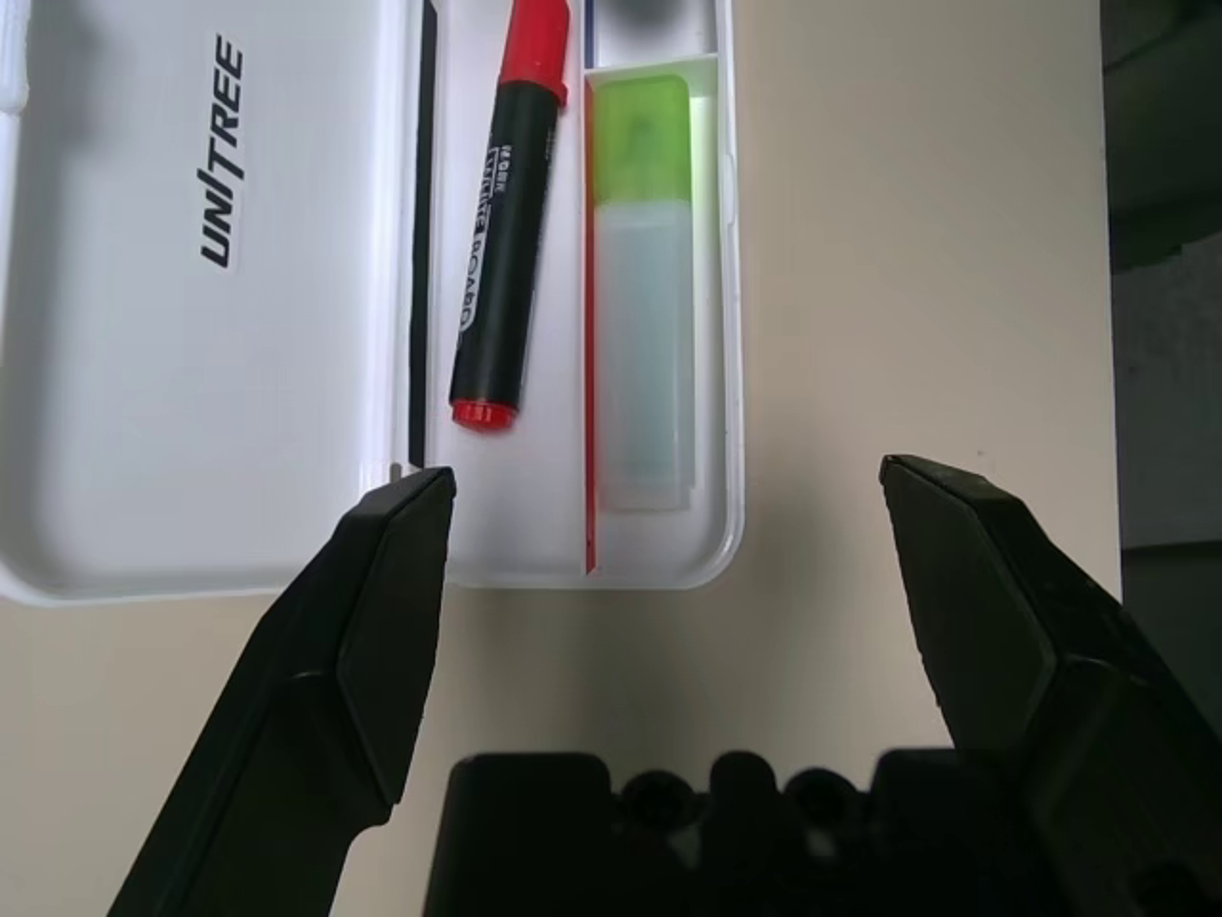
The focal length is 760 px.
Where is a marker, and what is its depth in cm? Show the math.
Location: (485, 390)
Edges: (478, 209), (542, 219)
Size in the image = √((542 − 478)² + (219 − 209)²) = 65 px
Actual size ≈ 1.6 cm
Depth = focal length × actual size / size in the image = 760 × 1.6 / 65 = 18.7 cm
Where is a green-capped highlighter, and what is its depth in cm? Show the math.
Location: (642, 115)
Edges: (641, 79), (646, 511)
Size in the image = √((646 − 641)² + (511 − 79)²) = 432 px
Actual size ≈ 11.1 cm
Depth = focal length × actual size / size in the image = 760 × 11.1 / 432 = 19.5 cm
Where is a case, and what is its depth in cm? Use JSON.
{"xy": [239, 180], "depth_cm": 16.4}
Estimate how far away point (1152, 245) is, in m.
0.350
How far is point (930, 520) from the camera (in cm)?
10.2
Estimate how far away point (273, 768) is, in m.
0.073
